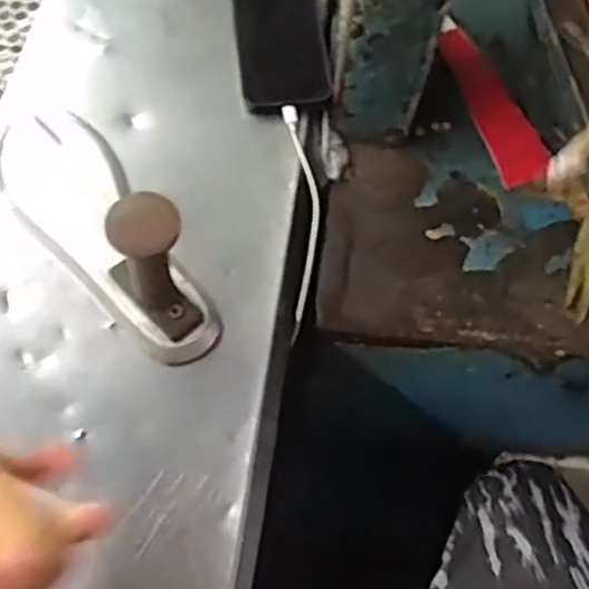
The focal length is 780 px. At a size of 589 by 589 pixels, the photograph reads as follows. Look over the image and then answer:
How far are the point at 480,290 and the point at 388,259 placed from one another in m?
0.074

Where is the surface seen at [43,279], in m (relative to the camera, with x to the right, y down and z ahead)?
(-0.173, -0.010, 0.530)

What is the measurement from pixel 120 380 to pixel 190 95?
0.248m

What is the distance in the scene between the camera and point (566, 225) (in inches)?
25.15

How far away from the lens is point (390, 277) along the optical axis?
1.994ft

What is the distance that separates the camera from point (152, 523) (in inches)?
18.30

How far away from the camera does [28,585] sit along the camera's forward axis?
299mm

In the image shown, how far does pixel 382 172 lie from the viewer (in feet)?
2.136

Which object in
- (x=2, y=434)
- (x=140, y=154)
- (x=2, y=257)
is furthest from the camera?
(x=140, y=154)

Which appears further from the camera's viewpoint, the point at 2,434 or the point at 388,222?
the point at 388,222

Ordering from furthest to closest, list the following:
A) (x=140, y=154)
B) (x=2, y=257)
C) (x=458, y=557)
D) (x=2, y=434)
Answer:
(x=458, y=557), (x=140, y=154), (x=2, y=257), (x=2, y=434)

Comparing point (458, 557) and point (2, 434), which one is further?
point (458, 557)

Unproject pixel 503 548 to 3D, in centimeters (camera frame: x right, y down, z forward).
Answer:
(17.4, 21.2, 65.4)

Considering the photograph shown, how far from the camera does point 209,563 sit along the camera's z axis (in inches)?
17.93

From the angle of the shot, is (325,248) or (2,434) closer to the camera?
(2,434)

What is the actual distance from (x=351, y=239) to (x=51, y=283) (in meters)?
0.232

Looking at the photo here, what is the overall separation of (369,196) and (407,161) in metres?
0.048

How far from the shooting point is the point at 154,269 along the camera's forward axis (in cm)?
50.0

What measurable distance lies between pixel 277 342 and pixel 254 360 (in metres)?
0.025

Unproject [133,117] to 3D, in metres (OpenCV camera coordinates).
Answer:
(-0.127, -0.140, 0.616)

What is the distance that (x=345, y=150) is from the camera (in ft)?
2.125

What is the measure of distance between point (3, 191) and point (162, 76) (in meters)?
0.165

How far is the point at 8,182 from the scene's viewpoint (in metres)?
0.563
